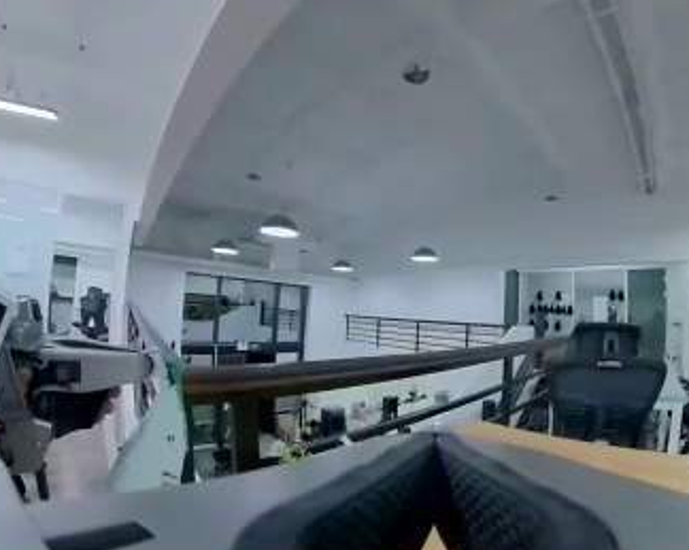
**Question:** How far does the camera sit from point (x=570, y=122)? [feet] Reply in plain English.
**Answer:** The picture puts point (x=570, y=122) at a depth of 9.0ft.

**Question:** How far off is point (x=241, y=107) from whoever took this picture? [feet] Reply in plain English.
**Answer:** Point (x=241, y=107) is at a depth of 11.0ft.

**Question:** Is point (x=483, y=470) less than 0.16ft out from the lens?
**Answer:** no

